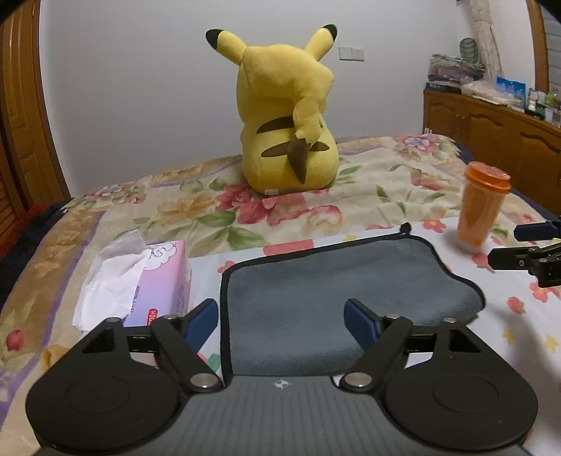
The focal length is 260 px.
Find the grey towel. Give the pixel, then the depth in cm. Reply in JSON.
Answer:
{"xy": [336, 281], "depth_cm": 30.5}

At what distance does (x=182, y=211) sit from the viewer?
565 mm

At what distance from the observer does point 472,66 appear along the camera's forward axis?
3.430 ft

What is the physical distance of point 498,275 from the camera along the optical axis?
0.293m

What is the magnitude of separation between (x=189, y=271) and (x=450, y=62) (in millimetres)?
1848

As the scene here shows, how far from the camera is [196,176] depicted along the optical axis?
72.2cm

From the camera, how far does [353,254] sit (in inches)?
13.71

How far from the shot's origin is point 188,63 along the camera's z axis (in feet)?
3.666

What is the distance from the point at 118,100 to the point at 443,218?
5.361 feet

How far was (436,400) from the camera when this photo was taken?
0.151 feet

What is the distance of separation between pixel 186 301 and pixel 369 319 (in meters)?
0.245

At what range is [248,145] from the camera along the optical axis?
1.864 ft

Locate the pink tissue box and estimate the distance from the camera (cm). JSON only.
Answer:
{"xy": [157, 277], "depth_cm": 25.5}

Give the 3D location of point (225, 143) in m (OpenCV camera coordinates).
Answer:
(-0.340, -0.582, 1.433)

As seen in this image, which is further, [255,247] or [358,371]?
[255,247]

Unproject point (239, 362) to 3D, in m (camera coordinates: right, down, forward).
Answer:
(-0.038, 0.103, 0.206)

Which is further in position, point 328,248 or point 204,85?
point 204,85

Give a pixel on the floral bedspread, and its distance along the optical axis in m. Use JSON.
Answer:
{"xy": [216, 211], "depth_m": 0.554}

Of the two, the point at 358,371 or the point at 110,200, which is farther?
the point at 110,200

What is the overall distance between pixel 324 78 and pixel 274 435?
565mm
